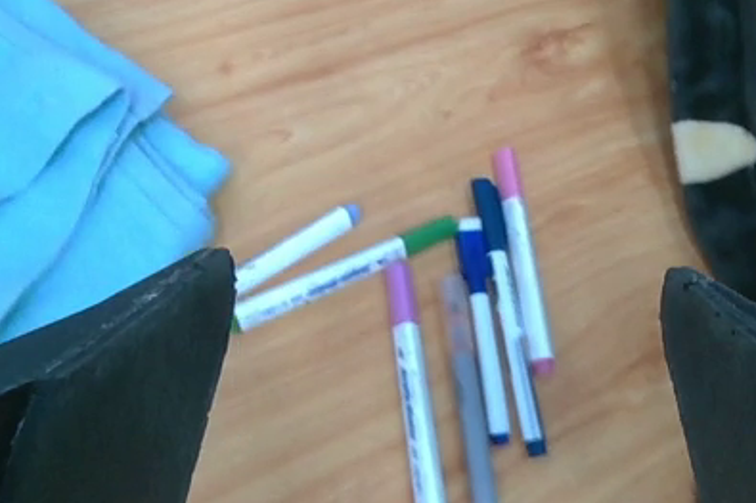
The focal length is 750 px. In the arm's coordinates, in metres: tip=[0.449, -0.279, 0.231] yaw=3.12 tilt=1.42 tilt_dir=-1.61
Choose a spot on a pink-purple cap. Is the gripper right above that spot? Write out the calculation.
Pink-purple cap: at (400, 287)
Spot straight below the gripper: (367, 466)
Offset right in the image: about 0.008 m
Offset up in the image: about 0.081 m
Image right, in the arm's axes = (cos(yaw), sin(yaw)) = (cos(3.12), sin(3.12)) = (-1.000, 0.022)
Image up, in the arm's axes = (-sin(yaw), cos(yaw)) = (-0.022, -1.000)
Move = offset right * image right + offset up * image up = 0.008 * (-1.000, 0.022) + 0.081 * (-0.022, -1.000) = (-0.010, -0.081) m
Target = tip + move = (0.449, -0.279) + (-0.010, -0.081) = (0.439, -0.360) m
Length of the move = sqrt((-0.010)^2 + (-0.081)^2) = 0.082 m
Lined up (within 0.02 m)? 0.082 >= 0.02, so no
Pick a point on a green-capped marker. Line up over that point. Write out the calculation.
Green-capped marker: at (311, 287)
Spot straight below the gripper: (367, 466)
Offset right in the image: about -0.034 m
Offset up in the image: about 0.076 m
Image right, in the arm's axes = (cos(yaw), sin(yaw)) = (cos(3.12), sin(3.12)) = (-1.000, 0.022)
Image up, in the arm's axes = (-sin(yaw), cos(yaw)) = (-0.022, -1.000)
Move = offset right * image right + offset up * image up = -0.034 * (-1.000, 0.022) + 0.076 * (-0.022, -1.000) = (0.032, -0.077) m
Target = tip + move = (0.449, -0.279) + (0.032, -0.077) = (0.481, -0.356) m
Length of the move = sqrt(0.032^2 + (-0.077)^2) = 0.083 m
Lined up before the move (within 0.02 m)? 0.083 >= 0.02, so no
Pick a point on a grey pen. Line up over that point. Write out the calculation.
Grey pen: at (471, 414)
Spot straight below the gripper: (367, 466)
Offset right in the image: about 0.044 m
Offset up in the image: about 0.024 m
Image right, in the arm's axes = (cos(yaw), sin(yaw)) = (cos(3.12), sin(3.12)) = (-1.000, 0.022)
Image up, in the arm's axes = (-sin(yaw), cos(yaw)) = (-0.022, -1.000)
Move = offset right * image right + offset up * image up = 0.044 * (-1.000, 0.022) + 0.024 * (-0.022, -1.000) = (-0.045, -0.023) m
Target = tip + move = (0.449, -0.279) + (-0.045, -0.023) = (0.404, -0.302) m
Length of the move = sqrt((-0.045)^2 + (-0.023)^2) = 0.051 m
Lined up before the move (within 0.02 m)? 0.051 >= 0.02, so no
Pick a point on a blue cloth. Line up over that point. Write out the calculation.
Blue cloth: at (12, 178)
Spot straight below the gripper: (367, 466)
Offset right in the image: about -0.166 m
Offset up in the image: about 0.101 m
Image right, in the arm's axes = (cos(yaw), sin(yaw)) = (cos(3.12), sin(3.12)) = (-1.000, 0.022)
Image up, in the arm's axes = (-sin(yaw), cos(yaw)) = (-0.022, -1.000)
Move = offset right * image right + offset up * image up = -0.166 * (-1.000, 0.022) + 0.101 * (-0.022, -1.000) = (0.164, -0.105) m
Target = tip + move = (0.449, -0.279) + (0.164, -0.105) = (0.613, -0.384) m
Length of the move = sqrt(0.164^2 + (-0.105)^2) = 0.195 m
Lined up before the move (within 0.02 m)? 0.195 >= 0.02, so no
